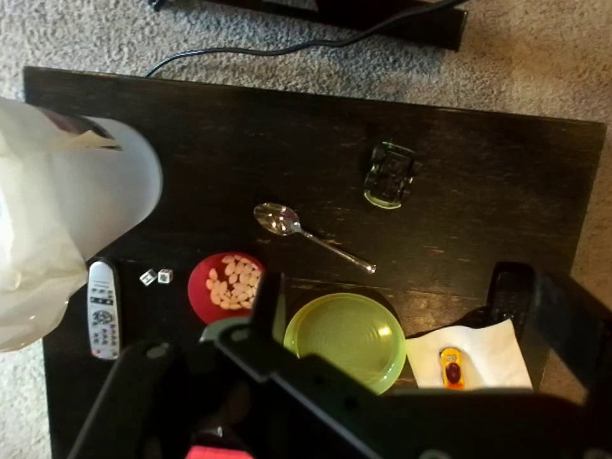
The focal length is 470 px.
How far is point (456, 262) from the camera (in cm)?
68.3
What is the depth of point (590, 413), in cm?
7.9
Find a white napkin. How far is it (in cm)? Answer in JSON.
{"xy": [495, 368], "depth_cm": 70.8}
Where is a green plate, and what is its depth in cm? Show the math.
Pixel: (344, 329)
Opposite edges: (299, 311), (404, 360)
Apparent size = sqrt((404 - 299)**2 + (360 - 311)**2) = 116 px
Physical size ~ 18.3 cm
Depth = focal length * physical size / apparent size = 470 * 18.3 / 116 = 74.1 cm
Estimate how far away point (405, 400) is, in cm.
9.1
